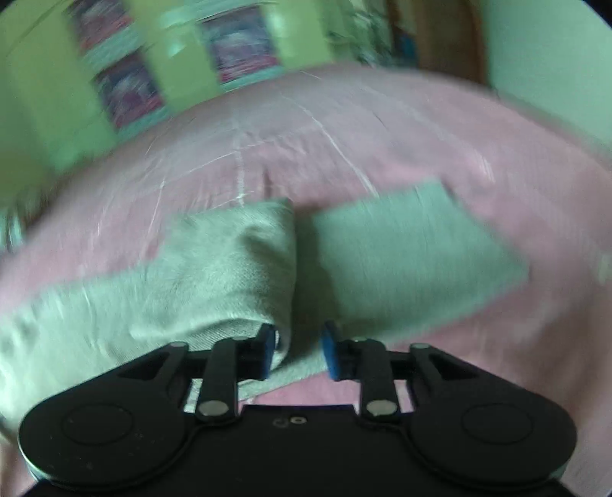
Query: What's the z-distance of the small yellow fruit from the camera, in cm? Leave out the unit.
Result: small yellow fruit not found
Query: Point to a brown door.
Result: column 451, row 46
Query: Looking at this photo, what's the depth of the spot at column 121, row 289, in cm? Leave out the unit.
Result: 25.9
